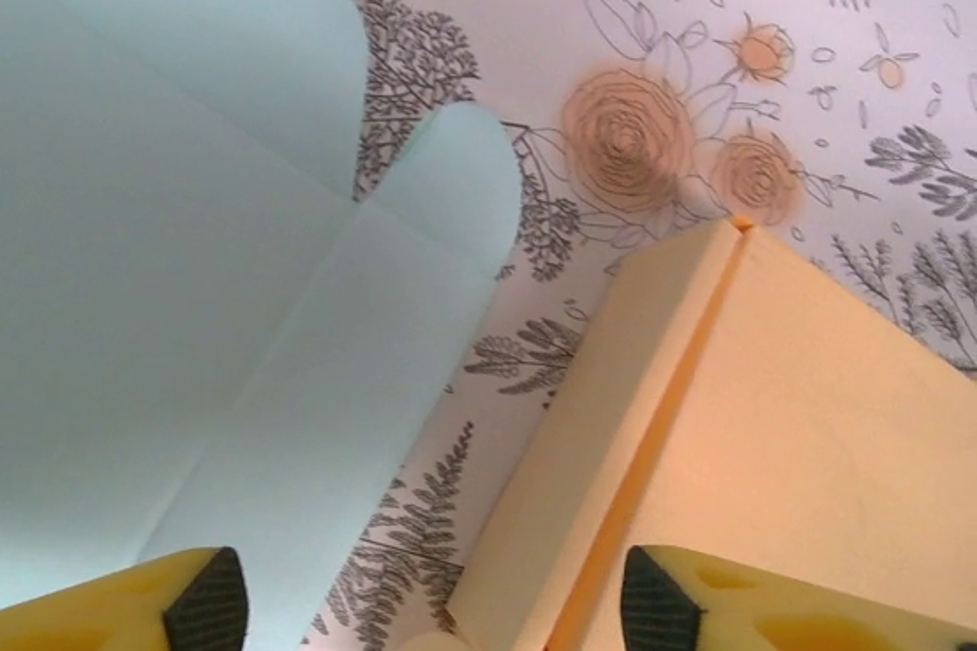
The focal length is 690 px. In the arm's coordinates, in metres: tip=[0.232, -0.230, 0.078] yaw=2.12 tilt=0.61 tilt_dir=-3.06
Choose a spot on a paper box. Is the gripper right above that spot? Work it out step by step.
Paper box: at (743, 415)
Where the gripper would land: (343, 504)
Error right in the picture ≈ 0.075 m
Error up in the picture ≈ 0.019 m
Picture right, in the arm's axes = (cos(yaw), sin(yaw)) = (cos(2.12), sin(2.12)) = (-0.522, 0.853)
Picture up, in the arm's axes = (-sin(yaw), cos(yaw)) = (-0.853, -0.522)
Move = error right × picture right + error up × picture up = 0.075 × (-0.522, 0.853) + 0.019 × (-0.853, -0.522) = (-0.055, 0.054) m
Goal = tip + move = (0.232, -0.230) + (-0.055, 0.054) = (0.177, -0.176) m
Distance to move = √((-0.055)² + 0.054²) = 0.077 m
Lined up (within 0.02 m)? 0.077 ≥ 0.02, so no
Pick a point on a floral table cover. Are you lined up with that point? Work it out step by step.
Floral table cover: at (685, 62)
Where the gripper would land: (343, 504)
Error right in the picture ≈ 0.097 m
Error up in the picture ≈ 0.115 m
Picture right, in the arm's axes = (cos(yaw), sin(yaw)) = (cos(2.12), sin(2.12)) = (-0.522, 0.853)
Picture up, in the arm's axes = (-sin(yaw), cos(yaw)) = (-0.853, -0.522)
Move = error right × picture right + error up × picture up = 0.097 × (-0.522, 0.853) + 0.115 × (-0.853, -0.522) = (-0.149, 0.023) m
Goal = tip + move = (0.232, -0.230) + (-0.149, 0.023) = (0.083, -0.207) m
Distance to move = √((-0.149)² + 0.023²) = 0.151 m
Lined up (within 0.02 m)? 0.151 ≥ 0.02, so no
